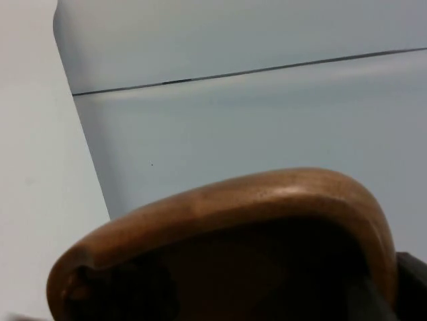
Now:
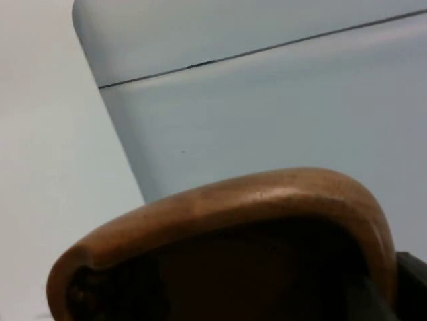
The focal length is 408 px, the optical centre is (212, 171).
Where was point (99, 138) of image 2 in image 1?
[68, 145]
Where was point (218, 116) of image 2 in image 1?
[190, 134]
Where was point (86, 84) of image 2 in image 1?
[61, 90]
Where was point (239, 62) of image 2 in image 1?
[214, 84]
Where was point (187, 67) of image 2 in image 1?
[164, 83]
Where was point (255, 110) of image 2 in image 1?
[226, 130]
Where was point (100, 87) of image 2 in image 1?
[74, 94]
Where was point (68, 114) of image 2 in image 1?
[39, 118]
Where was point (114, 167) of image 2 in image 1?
[81, 175]
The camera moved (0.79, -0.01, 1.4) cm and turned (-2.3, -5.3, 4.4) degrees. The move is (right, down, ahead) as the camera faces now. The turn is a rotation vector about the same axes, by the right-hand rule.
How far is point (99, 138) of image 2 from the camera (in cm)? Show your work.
In image 1: (68, 145)
Lens distortion: small
Corrected for the turn = (68, 145) rotated by (2.3, 5.3, -4.4) degrees = (107, 139)
Disparity in x = 107 − 99 = 8 px, too small to triangulate
Estimated depth ≈ 54.8 cm
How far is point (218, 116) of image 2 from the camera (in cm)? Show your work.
In image 1: (190, 134)
Lens distortion: small
Corrected for the turn = (190, 134) rotated by (2.3, 5.3, -4.4) degrees = (224, 118)
Disparity in x = 224 − 218 = 6 px, too small to triangulate
Estimated depth ≈ 54.2 cm
